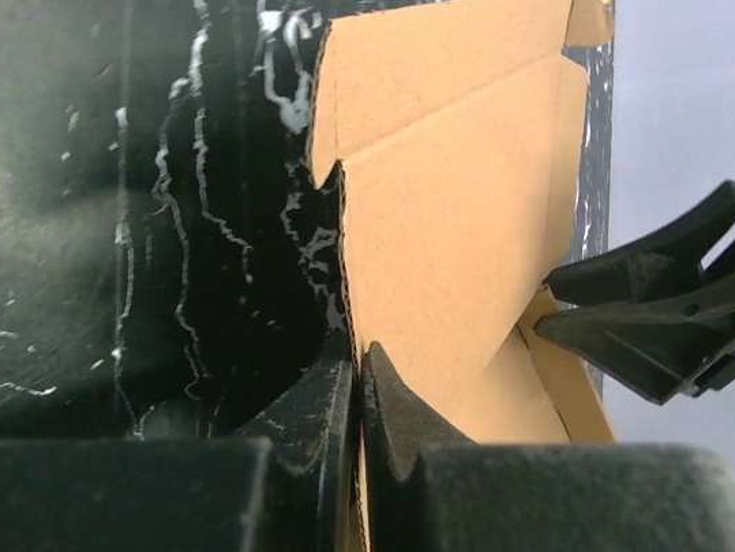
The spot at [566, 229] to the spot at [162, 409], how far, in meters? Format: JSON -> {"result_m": 0.270}
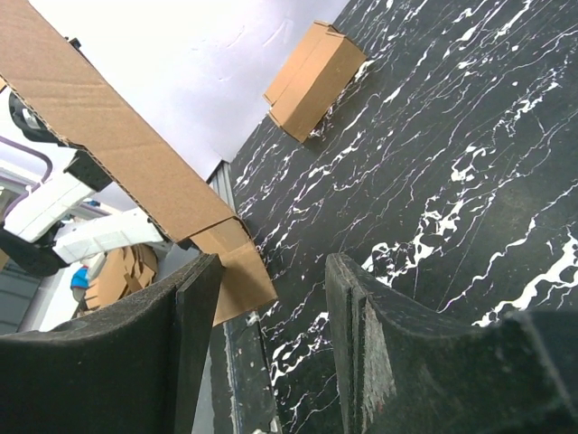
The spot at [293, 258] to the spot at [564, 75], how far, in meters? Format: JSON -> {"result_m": 0.354}
